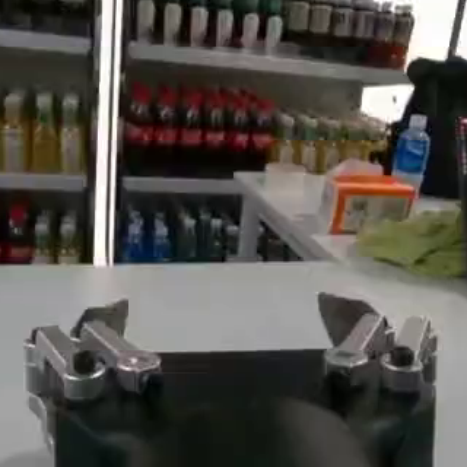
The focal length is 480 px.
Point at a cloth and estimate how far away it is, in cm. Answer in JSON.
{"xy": [419, 244], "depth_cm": 71.2}
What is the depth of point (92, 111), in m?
1.194
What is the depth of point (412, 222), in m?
0.728
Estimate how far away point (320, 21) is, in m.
1.394
